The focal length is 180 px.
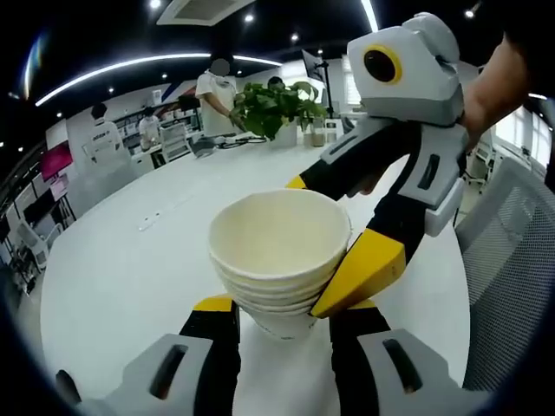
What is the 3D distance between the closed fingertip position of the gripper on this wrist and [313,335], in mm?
80

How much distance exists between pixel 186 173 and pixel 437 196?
738 mm

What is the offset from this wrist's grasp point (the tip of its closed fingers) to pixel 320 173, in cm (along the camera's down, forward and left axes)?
(-7.6, 1.0, -3.2)

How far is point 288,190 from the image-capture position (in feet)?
0.386

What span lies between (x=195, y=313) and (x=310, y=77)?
2.177 meters

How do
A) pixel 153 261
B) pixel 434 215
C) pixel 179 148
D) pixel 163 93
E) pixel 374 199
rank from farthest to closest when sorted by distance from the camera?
pixel 163 93 → pixel 179 148 → pixel 374 199 → pixel 153 261 → pixel 434 215

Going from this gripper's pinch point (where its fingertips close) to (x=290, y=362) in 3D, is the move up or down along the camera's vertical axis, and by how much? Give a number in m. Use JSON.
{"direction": "down", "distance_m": 0.088}

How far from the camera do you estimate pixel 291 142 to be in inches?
29.70

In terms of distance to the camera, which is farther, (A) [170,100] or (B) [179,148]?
(A) [170,100]

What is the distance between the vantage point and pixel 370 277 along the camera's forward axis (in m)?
0.066

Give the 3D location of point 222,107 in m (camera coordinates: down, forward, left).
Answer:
(-0.766, 1.200, 0.452)

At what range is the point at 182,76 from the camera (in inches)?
160.68

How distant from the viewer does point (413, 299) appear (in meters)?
0.146

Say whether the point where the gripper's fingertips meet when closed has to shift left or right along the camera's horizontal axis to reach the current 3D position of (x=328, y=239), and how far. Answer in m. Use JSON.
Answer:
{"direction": "right", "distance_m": 0.029}

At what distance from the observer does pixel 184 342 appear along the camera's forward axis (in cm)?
4.5

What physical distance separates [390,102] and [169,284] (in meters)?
0.310

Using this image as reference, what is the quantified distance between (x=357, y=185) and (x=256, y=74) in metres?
7.057

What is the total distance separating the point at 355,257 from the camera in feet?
0.247

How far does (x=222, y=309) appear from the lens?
8.4 cm

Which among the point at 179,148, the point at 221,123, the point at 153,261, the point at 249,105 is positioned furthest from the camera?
the point at 179,148

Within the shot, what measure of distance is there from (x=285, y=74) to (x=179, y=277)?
6448 mm

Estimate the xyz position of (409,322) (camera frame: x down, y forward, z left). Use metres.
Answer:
(0.118, 0.125, -0.131)

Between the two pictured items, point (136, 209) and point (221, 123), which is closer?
point (136, 209)

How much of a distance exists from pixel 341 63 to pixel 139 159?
5686 millimetres

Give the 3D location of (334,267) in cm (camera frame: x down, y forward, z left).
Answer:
(2.8, 7.9, -2.4)

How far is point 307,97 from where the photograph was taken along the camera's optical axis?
639mm
